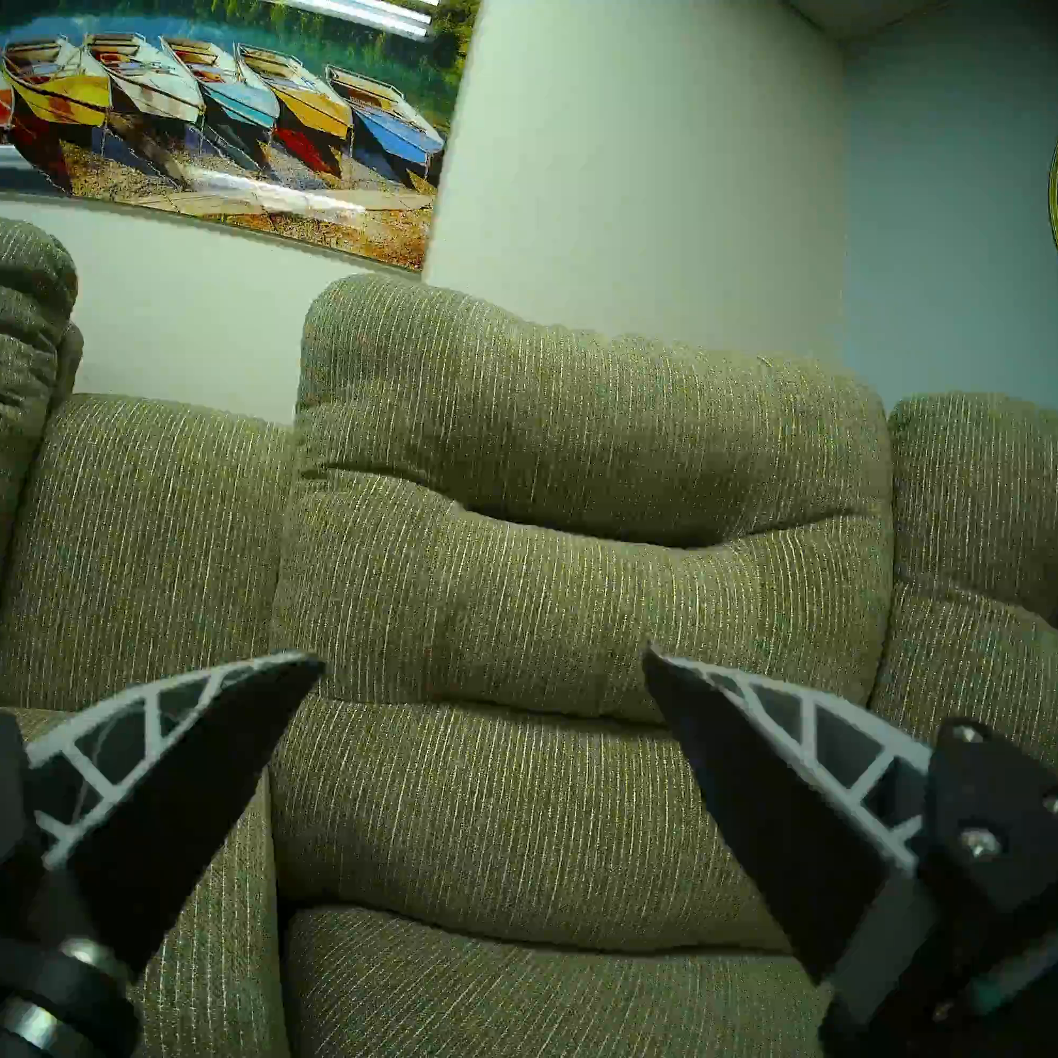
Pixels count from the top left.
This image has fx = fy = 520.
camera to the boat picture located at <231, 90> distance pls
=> The range from the camera to the boat picture located at <231, 90> is 76.7cm.
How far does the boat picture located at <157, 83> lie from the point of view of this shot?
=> In camera coordinates, the boat picture located at <157, 83> has a depth of 72.2cm.
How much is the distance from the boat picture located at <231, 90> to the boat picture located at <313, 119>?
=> Taking depth into account, the boat picture located at <231, 90> and the boat picture located at <313, 119> are 15.3cm apart.
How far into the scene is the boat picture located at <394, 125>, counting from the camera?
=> Looking through the camera, the boat picture located at <394, 125> is about 86.7cm away.
